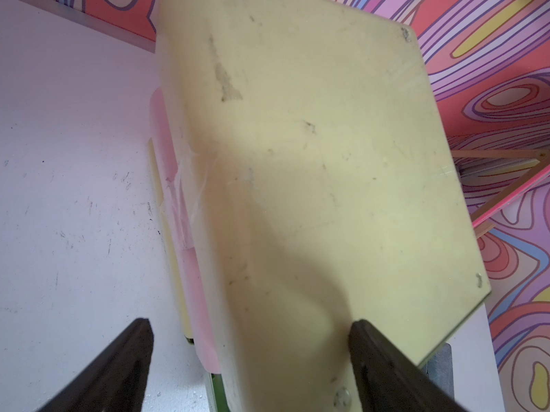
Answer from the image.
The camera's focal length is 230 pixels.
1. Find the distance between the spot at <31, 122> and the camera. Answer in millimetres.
225 millimetres.
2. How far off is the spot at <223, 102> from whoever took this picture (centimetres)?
That's 9.0 centimetres.
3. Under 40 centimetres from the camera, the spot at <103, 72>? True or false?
true
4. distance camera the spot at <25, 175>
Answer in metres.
0.215 metres.
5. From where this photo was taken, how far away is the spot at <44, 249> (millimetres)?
The spot at <44, 249> sits about 213 millimetres away.
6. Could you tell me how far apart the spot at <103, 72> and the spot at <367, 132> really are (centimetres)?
roughly 32.6 centimetres
